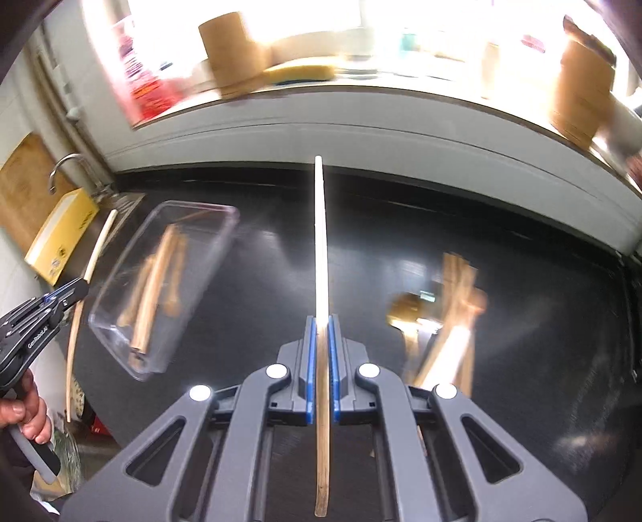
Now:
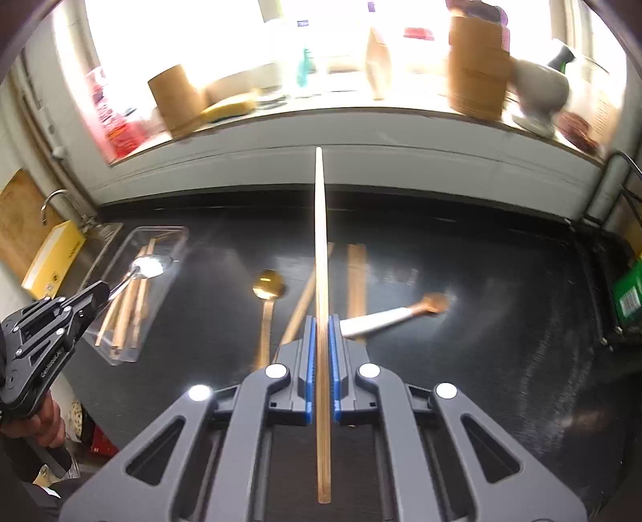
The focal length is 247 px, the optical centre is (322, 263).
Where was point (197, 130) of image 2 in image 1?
[257, 91]
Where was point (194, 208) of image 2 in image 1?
[236, 183]
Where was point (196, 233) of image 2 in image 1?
[241, 215]
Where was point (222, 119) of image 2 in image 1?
[291, 82]
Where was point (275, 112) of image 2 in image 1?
[363, 84]
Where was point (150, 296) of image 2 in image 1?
[183, 288]
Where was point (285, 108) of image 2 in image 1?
[375, 82]
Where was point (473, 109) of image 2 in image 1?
[573, 134]
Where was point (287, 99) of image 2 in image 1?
[379, 73]
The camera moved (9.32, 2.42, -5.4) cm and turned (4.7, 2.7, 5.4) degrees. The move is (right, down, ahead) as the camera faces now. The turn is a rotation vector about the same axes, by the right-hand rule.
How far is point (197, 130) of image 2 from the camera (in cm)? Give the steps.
Match in image 1: (257, 91)
Lens distortion: too large to triangulate
Depth by eye ~ 36.0 cm
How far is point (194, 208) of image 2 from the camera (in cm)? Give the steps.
Match in image 1: (236, 183)
Lens distortion: too large to triangulate
Depth by eye ~ 51.0 cm
